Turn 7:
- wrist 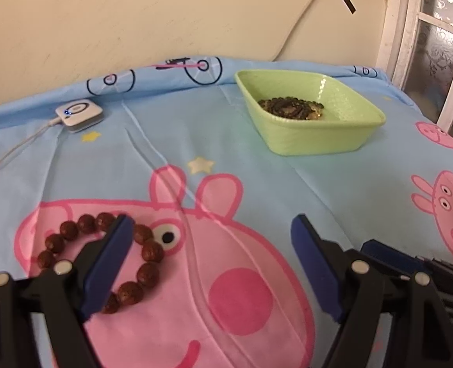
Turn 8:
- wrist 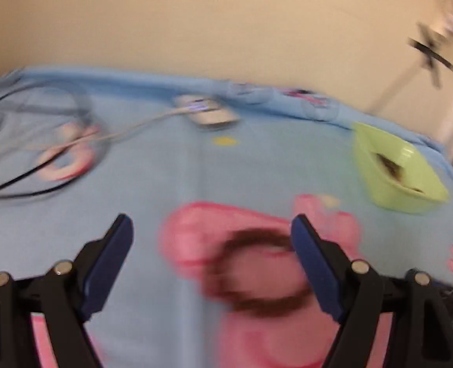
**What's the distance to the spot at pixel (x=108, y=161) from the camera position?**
24.8 cm.

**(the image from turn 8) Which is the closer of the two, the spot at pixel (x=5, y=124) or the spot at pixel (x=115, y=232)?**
The spot at pixel (x=115, y=232).

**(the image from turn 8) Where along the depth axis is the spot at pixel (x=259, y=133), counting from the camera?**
35.9 cm.

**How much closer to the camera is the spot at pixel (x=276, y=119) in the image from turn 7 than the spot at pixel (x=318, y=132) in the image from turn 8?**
18.7 cm.

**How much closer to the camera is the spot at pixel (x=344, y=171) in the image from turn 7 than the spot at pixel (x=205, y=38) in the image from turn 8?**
8.8 cm.

